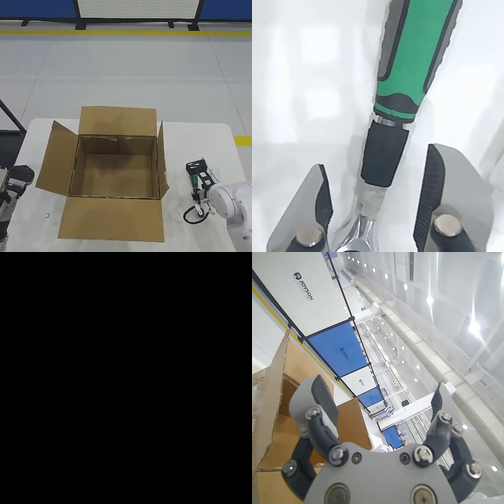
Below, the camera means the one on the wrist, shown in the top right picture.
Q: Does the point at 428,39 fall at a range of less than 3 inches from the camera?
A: no
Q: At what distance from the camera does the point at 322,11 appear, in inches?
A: Close to 5.3 inches.
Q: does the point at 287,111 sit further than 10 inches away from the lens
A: no
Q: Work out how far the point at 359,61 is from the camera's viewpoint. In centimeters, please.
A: Roughly 14.2 centimeters from the viewpoint.
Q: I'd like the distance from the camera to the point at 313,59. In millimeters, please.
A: Around 142 millimeters.
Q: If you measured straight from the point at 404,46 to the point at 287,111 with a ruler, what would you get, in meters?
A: ~0.073 meters
